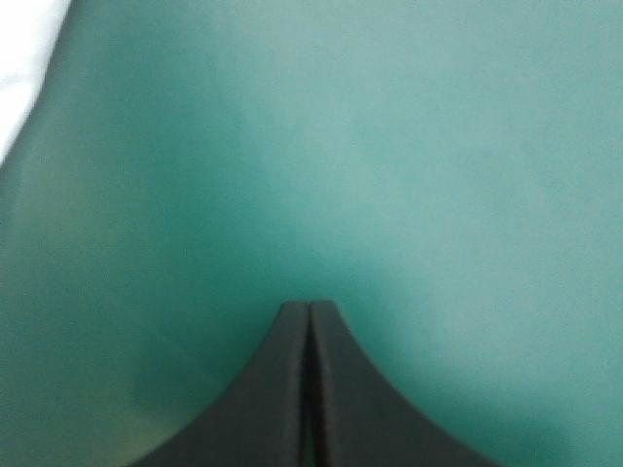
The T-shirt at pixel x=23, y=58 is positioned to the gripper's left.
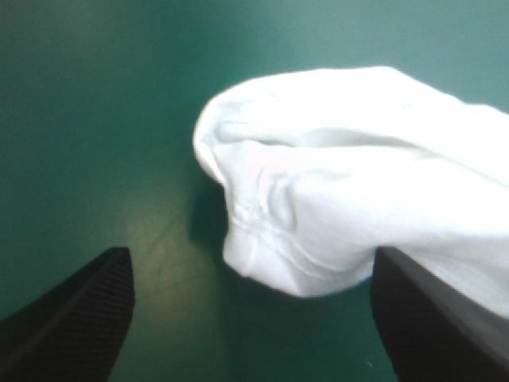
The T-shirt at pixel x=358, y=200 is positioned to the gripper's right.
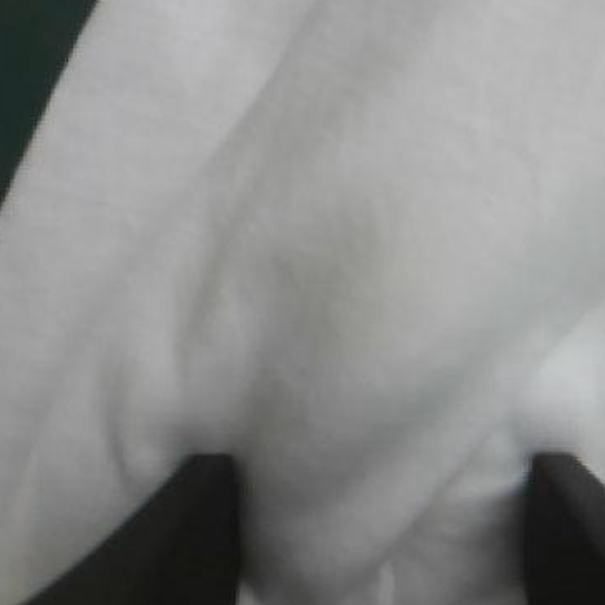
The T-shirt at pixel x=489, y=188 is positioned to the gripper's right.
